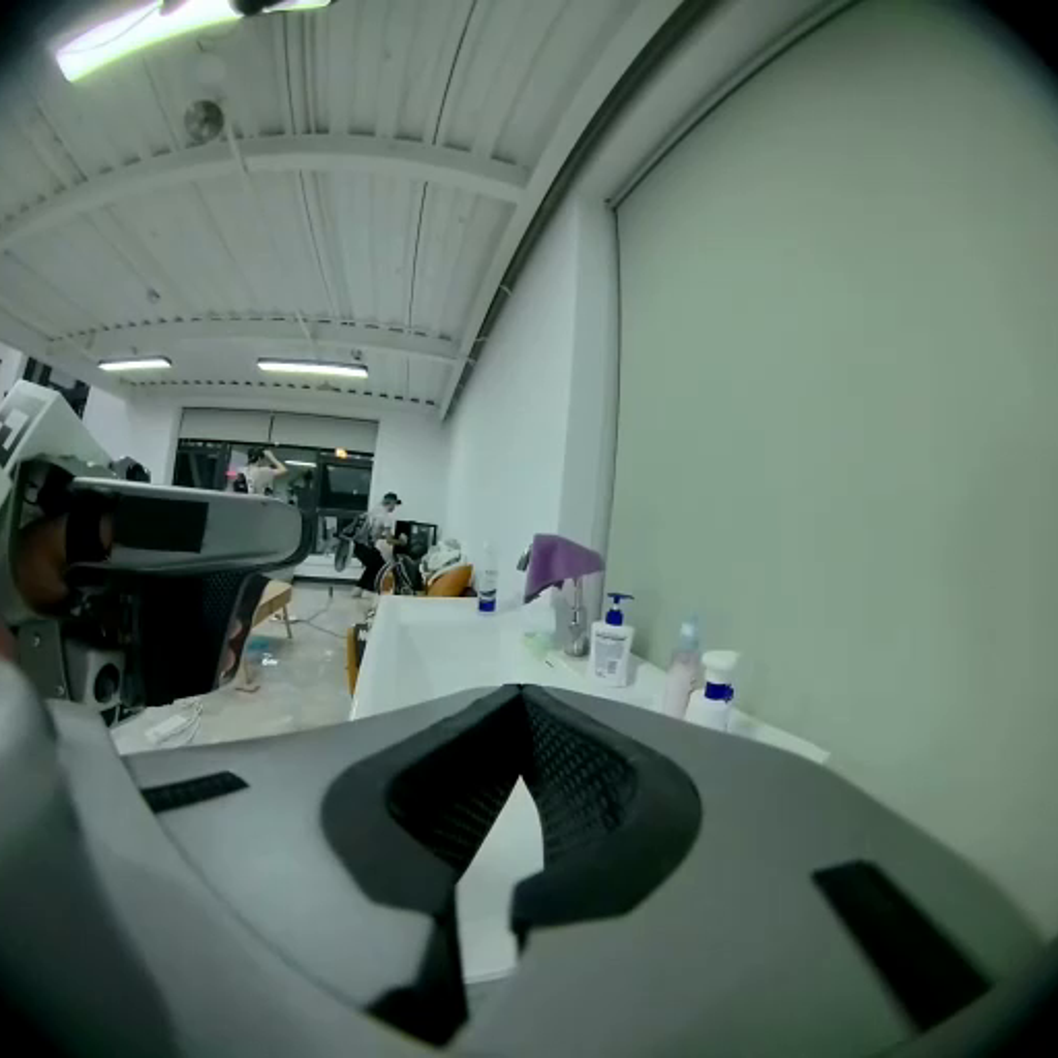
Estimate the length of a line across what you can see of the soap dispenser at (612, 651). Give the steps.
Real size: about 16.3 cm
Opposite edges: (612, 594), (612, 685)
Size in pixels = 685 - 594 = 91 px
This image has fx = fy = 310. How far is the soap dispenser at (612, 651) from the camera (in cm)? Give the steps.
Distance = focal length * real size / size in pixels = 310 * 16.3 / 91 = 55.5 cm
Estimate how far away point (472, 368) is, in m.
2.993
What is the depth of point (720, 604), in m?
0.602
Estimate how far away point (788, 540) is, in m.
0.477
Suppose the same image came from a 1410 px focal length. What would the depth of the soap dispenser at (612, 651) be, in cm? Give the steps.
Distance = focal length * real size / size in pixels = 1410 * 16.3 / 91 = 252.6 cm
